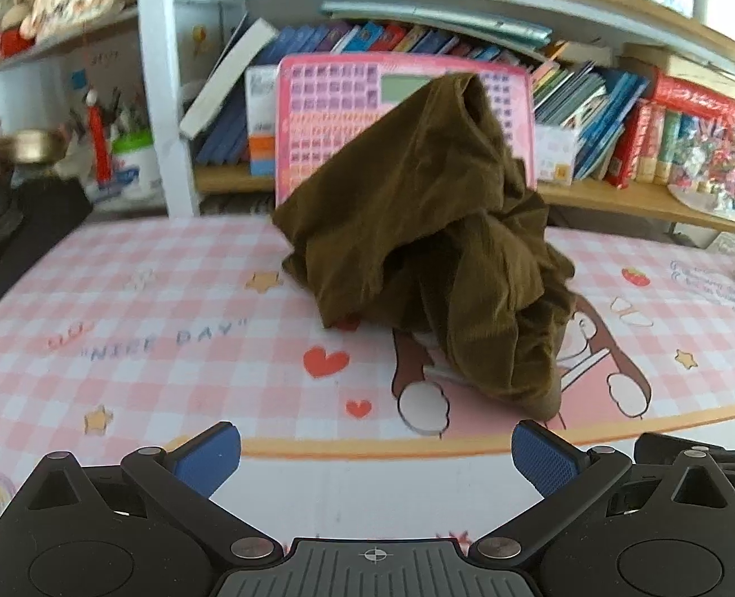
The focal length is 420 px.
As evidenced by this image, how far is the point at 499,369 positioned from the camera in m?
0.23

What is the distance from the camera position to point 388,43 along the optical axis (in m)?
0.48

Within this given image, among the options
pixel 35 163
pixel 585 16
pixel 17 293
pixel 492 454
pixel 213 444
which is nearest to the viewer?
pixel 213 444

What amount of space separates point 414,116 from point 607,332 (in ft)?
0.81

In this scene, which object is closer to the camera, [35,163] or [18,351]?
[18,351]

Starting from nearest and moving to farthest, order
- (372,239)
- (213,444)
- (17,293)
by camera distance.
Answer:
(213,444) → (372,239) → (17,293)

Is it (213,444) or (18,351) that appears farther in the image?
(18,351)

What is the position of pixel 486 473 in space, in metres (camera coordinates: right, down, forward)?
(0.070, 0.102, 0.226)

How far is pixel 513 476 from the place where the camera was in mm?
223

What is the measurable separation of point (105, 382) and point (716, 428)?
0.48 meters

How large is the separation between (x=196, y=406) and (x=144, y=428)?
41 mm

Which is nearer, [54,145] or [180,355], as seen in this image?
[180,355]

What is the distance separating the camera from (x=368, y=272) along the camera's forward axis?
29.2 cm

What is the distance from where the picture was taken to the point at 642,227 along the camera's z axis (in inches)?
21.55

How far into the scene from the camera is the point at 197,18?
0.51 metres

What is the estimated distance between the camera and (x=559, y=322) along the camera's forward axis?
0.27 meters

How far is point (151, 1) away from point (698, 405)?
0.69 m

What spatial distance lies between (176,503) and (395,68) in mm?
504

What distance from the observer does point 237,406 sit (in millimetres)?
269

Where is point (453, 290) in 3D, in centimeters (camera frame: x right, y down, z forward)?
(5.0, -0.5, 24.1)

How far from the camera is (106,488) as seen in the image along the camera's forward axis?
0.250 ft

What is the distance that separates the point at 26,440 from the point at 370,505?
0.26 m

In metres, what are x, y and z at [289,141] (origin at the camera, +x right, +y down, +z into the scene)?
(-0.090, -0.183, 0.463)
